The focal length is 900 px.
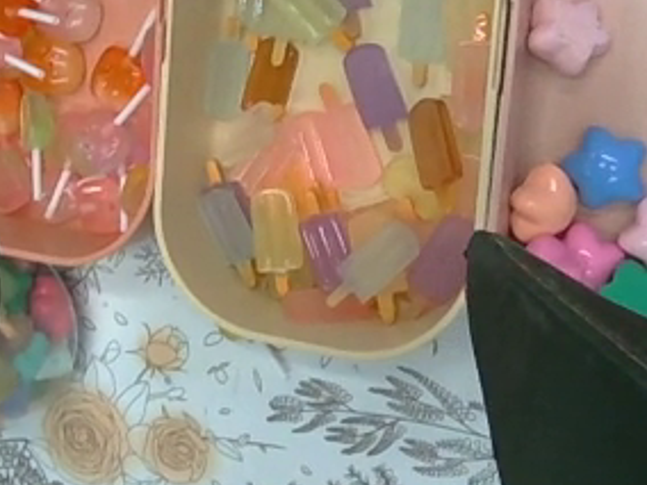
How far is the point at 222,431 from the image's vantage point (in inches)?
13.34

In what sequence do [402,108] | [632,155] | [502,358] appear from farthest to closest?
[402,108] > [632,155] > [502,358]

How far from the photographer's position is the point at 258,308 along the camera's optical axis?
0.29 metres

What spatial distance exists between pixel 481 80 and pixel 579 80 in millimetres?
31

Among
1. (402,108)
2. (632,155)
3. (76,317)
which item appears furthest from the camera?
(76,317)

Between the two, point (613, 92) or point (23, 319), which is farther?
point (23, 319)

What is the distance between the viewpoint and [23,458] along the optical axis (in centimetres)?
37.3

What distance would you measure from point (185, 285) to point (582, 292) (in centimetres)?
17.8

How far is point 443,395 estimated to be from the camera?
308mm

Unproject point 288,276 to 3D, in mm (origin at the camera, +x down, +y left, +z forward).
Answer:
(11, 12, 296)

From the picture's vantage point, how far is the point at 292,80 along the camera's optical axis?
0.29 m

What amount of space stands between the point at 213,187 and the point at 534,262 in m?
0.18

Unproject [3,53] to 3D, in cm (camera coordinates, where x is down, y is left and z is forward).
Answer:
(-6.7, 11.5, 30.8)

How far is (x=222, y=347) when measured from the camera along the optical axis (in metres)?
0.33

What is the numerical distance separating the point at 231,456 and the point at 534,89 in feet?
0.56

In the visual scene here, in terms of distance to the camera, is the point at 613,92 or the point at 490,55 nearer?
the point at 490,55

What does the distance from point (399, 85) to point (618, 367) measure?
0.20m

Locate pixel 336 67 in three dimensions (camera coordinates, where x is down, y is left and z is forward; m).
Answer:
(-0.057, -0.004, 0.289)

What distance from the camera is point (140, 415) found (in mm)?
350

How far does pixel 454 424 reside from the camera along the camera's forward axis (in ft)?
1.01

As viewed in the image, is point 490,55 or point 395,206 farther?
point 395,206

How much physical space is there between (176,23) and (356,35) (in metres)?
0.06

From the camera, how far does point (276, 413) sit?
0.33m
